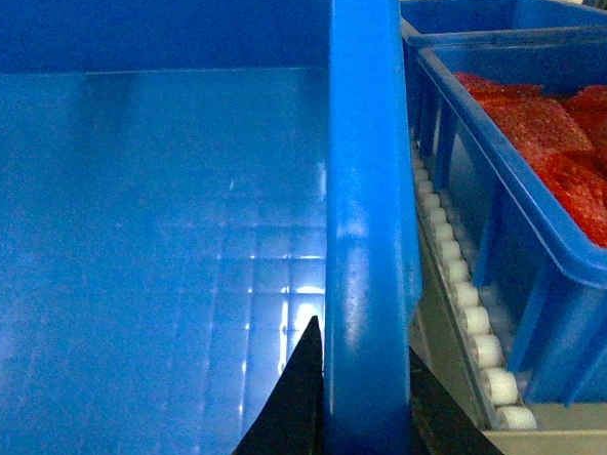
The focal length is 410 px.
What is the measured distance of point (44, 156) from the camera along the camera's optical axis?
298mm

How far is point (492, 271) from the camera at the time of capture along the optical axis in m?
0.379

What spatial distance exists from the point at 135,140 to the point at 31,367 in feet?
0.523

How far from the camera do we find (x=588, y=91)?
1.843 feet

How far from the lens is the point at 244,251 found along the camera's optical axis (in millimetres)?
258

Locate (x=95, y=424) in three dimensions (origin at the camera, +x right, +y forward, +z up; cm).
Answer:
(-11.2, 22.2, -10.7)

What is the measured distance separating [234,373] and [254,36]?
0.770ft

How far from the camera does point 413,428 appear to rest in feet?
0.224

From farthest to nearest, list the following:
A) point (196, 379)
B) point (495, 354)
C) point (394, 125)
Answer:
point (495, 354) → point (196, 379) → point (394, 125)

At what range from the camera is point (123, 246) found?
26.7cm

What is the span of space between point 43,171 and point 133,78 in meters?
0.095

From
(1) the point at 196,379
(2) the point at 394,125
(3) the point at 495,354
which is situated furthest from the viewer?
(3) the point at 495,354

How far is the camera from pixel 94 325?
0.807 feet

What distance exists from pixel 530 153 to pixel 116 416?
46.4 centimetres

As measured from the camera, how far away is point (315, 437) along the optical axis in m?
0.067

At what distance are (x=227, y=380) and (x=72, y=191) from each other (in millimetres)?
172

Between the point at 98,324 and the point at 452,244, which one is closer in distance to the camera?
the point at 98,324

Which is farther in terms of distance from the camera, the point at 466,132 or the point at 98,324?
the point at 466,132

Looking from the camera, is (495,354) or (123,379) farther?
(495,354)

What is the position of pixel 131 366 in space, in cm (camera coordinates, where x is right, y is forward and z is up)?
(-9.7, 23.3, -7.9)

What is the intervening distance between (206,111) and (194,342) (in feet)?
0.539

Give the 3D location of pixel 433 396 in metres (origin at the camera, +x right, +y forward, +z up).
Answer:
(0.024, 0.074, -0.031)

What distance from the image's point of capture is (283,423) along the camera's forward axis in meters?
0.068
